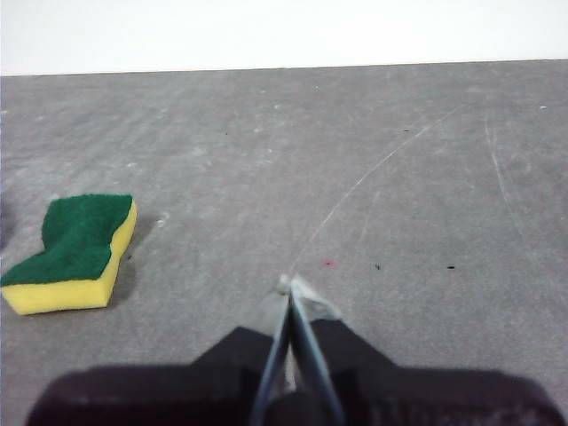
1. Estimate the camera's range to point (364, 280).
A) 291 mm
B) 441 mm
A
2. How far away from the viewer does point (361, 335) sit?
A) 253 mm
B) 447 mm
A
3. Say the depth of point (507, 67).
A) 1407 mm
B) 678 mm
B
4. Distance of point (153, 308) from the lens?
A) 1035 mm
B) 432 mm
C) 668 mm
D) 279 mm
D
